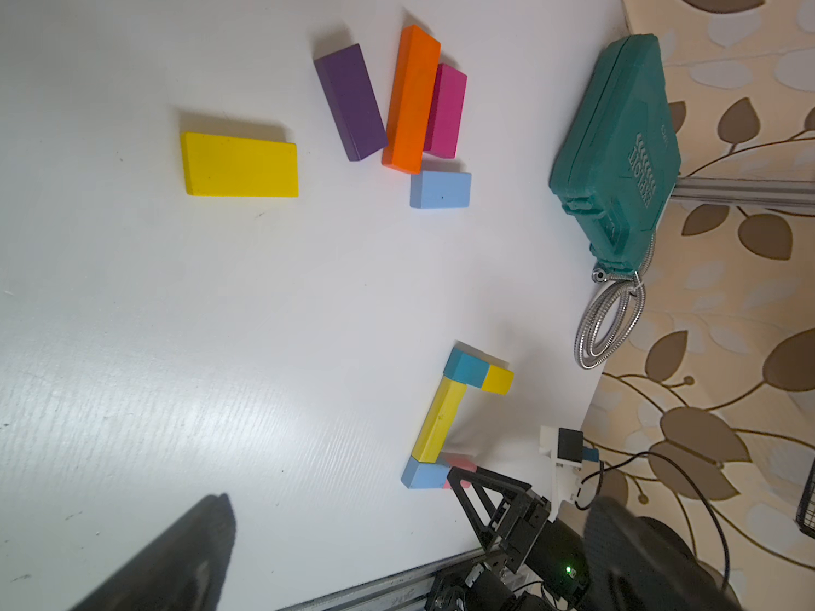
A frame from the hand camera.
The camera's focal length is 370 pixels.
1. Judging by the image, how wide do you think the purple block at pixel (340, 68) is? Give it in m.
Probably around 0.031 m.
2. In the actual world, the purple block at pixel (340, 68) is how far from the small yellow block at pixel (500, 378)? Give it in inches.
Around 13.6 in, point to point.
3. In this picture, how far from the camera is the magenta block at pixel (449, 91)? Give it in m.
Looks like 0.286 m.
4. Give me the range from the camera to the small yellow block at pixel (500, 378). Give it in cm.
Close to 44.5 cm.
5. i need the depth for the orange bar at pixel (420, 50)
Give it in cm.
The depth is 26.1 cm.
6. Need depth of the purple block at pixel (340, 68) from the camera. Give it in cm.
Depth: 23.0 cm.
